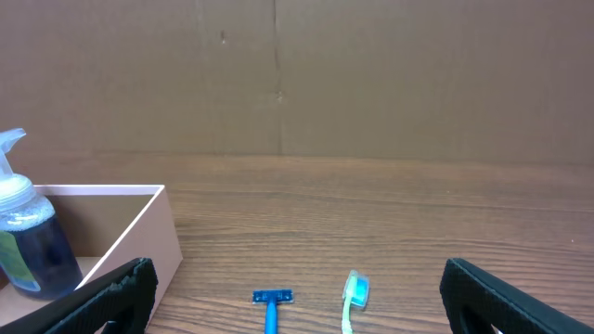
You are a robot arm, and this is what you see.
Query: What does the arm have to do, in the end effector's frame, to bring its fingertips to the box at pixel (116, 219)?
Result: Left: 20.3 cm, down: 12.5 cm and forward: 21.0 cm
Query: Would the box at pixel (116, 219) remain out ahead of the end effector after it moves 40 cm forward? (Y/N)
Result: N
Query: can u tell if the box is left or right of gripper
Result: Left
